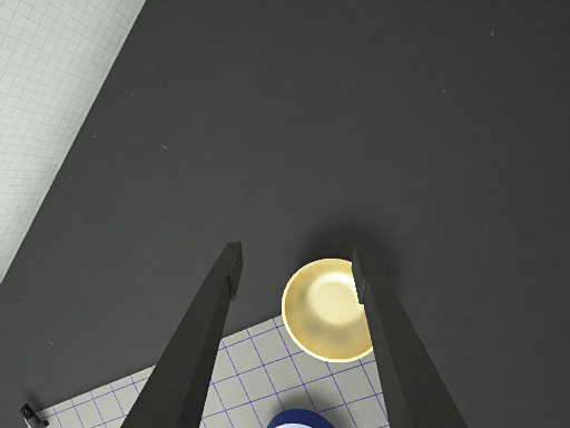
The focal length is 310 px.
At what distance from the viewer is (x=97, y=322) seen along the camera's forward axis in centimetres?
41.9

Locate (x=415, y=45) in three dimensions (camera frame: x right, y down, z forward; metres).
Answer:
(0.131, -0.169, 0.312)

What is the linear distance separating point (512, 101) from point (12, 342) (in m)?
0.698

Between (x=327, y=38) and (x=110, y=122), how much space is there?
281 millimetres

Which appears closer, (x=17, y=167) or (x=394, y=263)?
(x=394, y=263)

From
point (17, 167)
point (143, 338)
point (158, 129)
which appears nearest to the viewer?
point (158, 129)

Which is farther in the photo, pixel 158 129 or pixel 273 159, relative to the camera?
pixel 158 129

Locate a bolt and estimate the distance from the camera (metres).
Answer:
(32,417), 0.438 metres

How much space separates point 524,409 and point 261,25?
48.7 cm

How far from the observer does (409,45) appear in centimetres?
31.4

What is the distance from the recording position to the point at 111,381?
421 mm

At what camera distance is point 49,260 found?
0.429 meters

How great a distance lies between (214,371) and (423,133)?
0.364m

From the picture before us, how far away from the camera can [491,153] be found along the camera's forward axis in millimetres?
305

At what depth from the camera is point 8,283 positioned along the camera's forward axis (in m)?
0.448

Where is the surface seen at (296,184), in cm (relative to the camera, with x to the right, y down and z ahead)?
(1.3, -3.3, 34.8)

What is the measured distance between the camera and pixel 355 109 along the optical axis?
32.9 centimetres

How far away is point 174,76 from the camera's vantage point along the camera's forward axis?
37.0cm

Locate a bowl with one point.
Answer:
[326, 312]
